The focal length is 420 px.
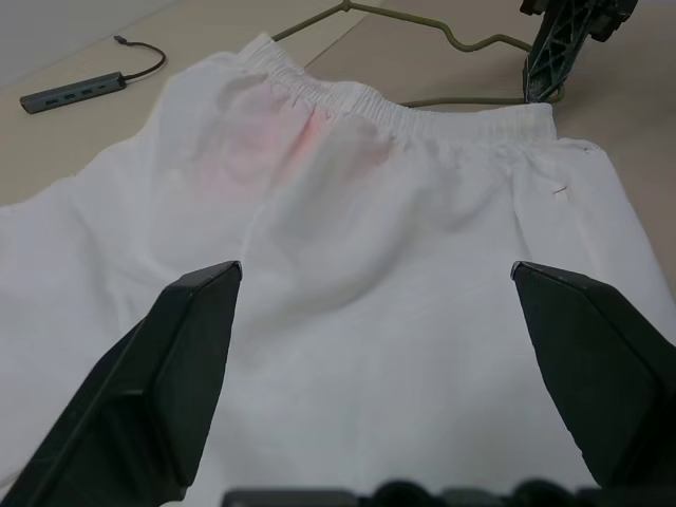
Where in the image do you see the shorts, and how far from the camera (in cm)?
(349, 191), 26.1 cm

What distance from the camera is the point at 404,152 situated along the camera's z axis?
0.945 ft

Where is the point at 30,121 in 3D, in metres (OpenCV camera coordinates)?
(-0.345, -0.146, 0.463)

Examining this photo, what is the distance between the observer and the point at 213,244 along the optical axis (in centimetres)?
26.3

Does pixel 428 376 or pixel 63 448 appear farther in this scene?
pixel 428 376

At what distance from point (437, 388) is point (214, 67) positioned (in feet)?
0.828

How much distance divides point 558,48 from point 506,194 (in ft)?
0.408

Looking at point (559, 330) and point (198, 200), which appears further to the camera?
point (198, 200)

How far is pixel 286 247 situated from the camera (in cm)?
23.0

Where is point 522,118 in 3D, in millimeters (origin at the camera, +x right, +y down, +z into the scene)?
(129, -94, 291)

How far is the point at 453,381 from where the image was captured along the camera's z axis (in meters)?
0.187

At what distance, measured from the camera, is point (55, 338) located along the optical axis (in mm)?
232

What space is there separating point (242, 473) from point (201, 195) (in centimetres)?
19.2

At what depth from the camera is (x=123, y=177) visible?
0.334 metres

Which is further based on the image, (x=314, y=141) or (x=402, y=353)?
(x=314, y=141)

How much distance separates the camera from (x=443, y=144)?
0.967 feet

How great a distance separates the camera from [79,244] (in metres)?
0.287

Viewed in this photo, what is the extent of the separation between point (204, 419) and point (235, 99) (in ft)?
0.847
